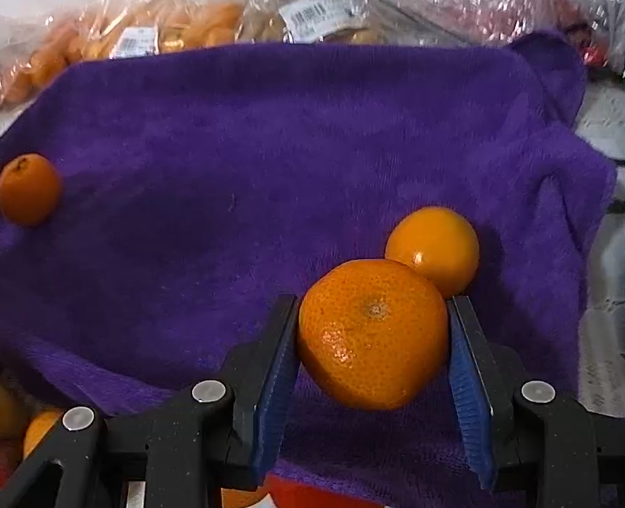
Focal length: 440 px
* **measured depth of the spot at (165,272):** 19.4 cm.
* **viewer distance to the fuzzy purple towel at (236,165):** 23.0 cm.
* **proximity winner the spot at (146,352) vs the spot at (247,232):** The spot at (146,352).
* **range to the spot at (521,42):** 21.0 cm.
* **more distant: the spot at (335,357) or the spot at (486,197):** The spot at (486,197).
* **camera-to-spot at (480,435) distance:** 7.3 cm.
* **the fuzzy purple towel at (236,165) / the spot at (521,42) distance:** 17.5 cm.
